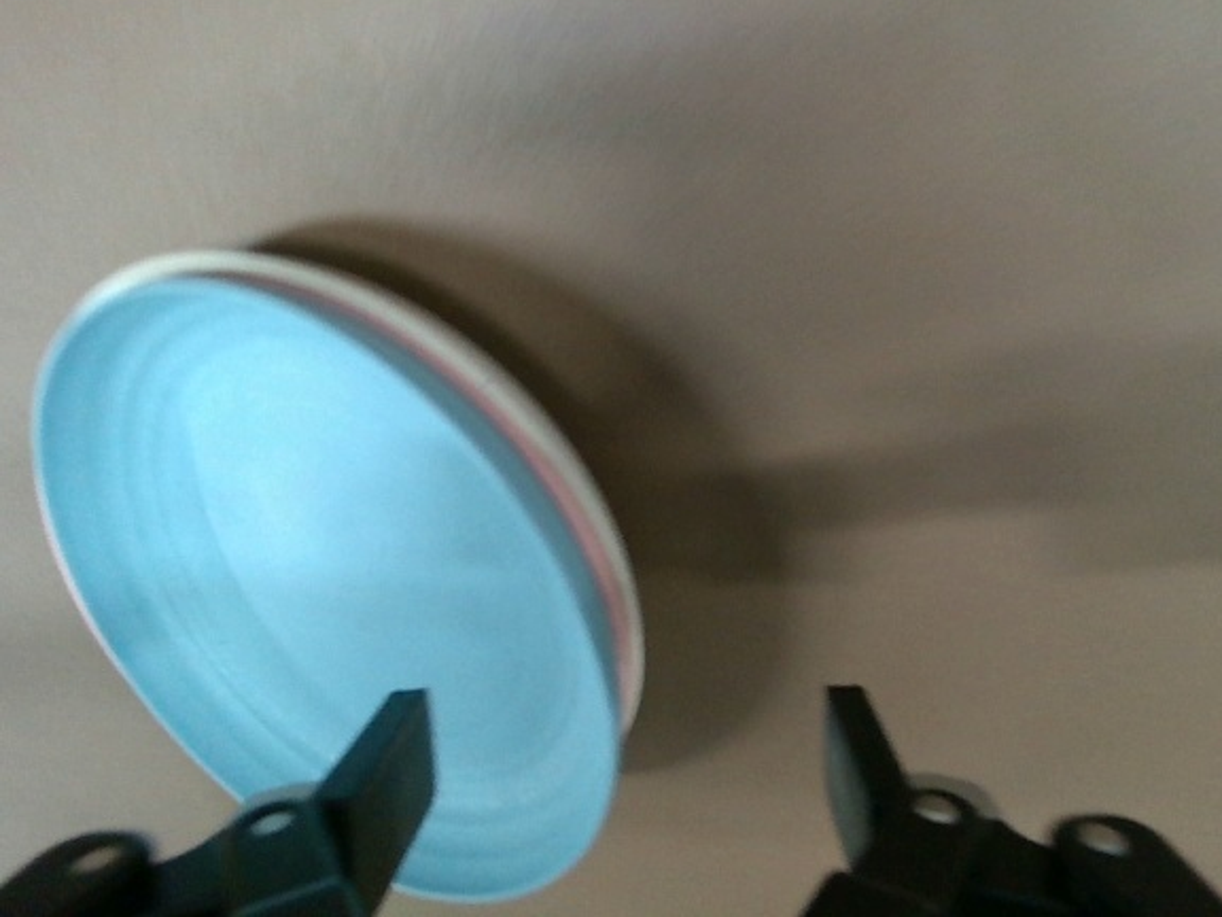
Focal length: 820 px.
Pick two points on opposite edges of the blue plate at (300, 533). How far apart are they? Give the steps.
Physical span ≈ 18.7 cm
Edge pixels: (74, 319), (593, 838)
Span in the image = √((593 - 74)² + (838 - 319)²) = 734 px
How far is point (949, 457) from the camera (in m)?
0.20
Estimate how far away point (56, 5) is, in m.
0.21
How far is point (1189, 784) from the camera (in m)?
0.22
